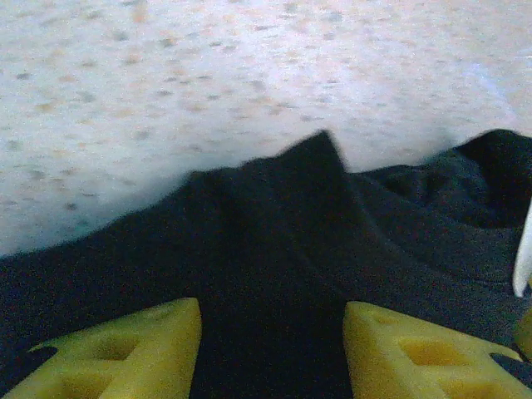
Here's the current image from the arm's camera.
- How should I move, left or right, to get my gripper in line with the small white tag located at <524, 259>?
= right
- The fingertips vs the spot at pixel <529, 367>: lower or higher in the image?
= higher
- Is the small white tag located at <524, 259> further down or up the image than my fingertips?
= up
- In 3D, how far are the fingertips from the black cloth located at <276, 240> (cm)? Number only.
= 2.2
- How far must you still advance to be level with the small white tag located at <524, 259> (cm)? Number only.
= 3.4
